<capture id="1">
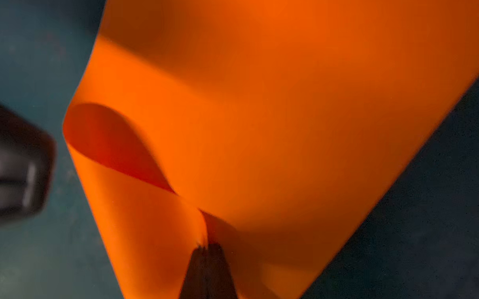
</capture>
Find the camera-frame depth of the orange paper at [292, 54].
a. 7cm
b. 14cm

a.

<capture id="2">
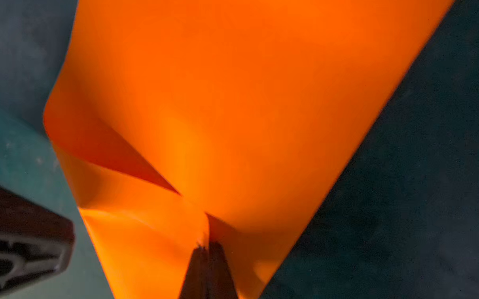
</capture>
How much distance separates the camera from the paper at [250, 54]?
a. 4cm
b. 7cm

b.

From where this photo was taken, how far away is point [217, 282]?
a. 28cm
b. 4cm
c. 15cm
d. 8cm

d.

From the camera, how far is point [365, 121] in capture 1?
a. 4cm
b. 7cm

b.

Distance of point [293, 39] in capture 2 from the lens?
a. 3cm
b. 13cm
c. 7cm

c.

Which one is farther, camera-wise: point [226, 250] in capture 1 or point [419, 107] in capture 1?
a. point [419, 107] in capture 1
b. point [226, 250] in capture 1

b.

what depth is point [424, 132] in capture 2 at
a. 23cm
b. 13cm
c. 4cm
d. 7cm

d.

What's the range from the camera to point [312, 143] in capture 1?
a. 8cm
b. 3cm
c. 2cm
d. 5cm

a.

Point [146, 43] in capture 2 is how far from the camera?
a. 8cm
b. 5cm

a.

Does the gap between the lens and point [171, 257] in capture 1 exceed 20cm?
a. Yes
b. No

b.

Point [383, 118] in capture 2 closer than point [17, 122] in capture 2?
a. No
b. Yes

b.

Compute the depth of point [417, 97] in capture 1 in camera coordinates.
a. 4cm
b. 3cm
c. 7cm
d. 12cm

c.

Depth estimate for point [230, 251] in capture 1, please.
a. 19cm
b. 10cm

b.

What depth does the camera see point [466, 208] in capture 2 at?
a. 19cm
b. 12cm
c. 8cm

c.

